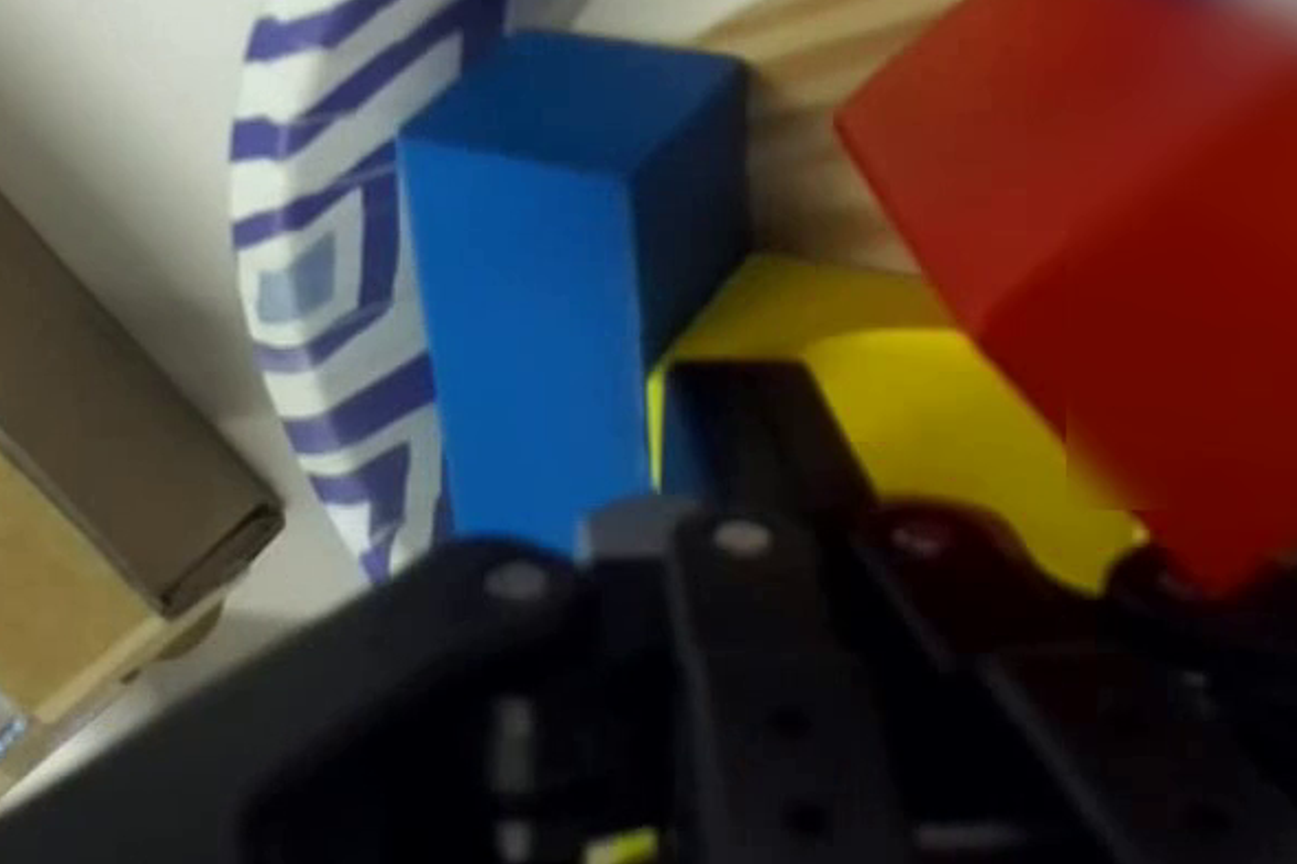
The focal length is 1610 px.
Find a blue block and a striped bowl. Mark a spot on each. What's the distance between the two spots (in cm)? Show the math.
Blue block: pixel (541, 315), depth ≈ 17.9 cm
Striped bowl: pixel (317, 152), depth ≈ 18.7 cm
Difference across the image ≈ 3.2 cm
Depth difference = 18.7 − 17.9 = 0.8 cm
Total distance = √(difference across the image² + depth difference²) = √(3.2² + 0.8²) = 3.3 cm
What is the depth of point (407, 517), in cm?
21.9
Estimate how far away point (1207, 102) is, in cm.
11.4
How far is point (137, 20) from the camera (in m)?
0.250
